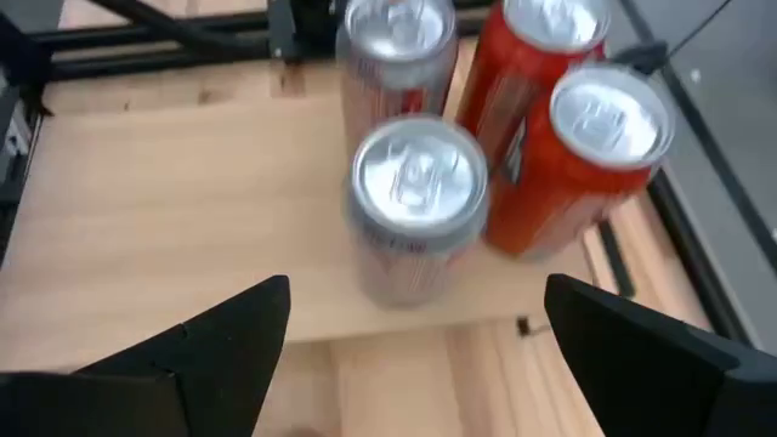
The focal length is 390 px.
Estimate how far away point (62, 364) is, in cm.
24.6
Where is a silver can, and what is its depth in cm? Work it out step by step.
Pixel: (419, 171)
Edges: (349, 210), (486, 210)
Span in the image = 486 − 349 = 137 px
Real span ≈ 5.9 cm
Distance = focal length × real span / span in the image = 390 × 5.9 / 137 = 16.8 cm
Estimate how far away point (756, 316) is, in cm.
124.7
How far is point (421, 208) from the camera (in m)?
0.163
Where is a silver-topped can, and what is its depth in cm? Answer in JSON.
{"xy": [591, 141], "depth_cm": 18.0}
